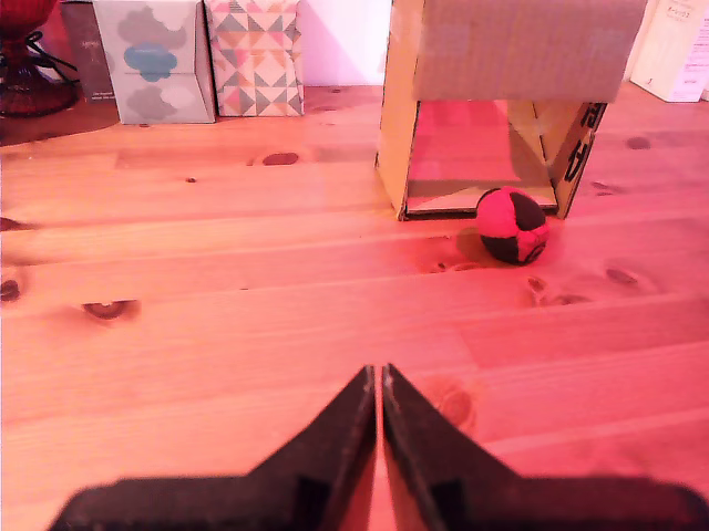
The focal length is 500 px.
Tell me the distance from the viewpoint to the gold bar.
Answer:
Not visible
Give the depth of the point at x=137, y=427 relative to the camera.
Answer:
26.3 cm
Say how far the point at x=528, y=107 is from the point at x=276, y=120.
Answer:
28.7 cm
Give a pixel on the footbag, and its distance along the optical axis in centimetres.
Answer:
x=512, y=224, 37.4 cm
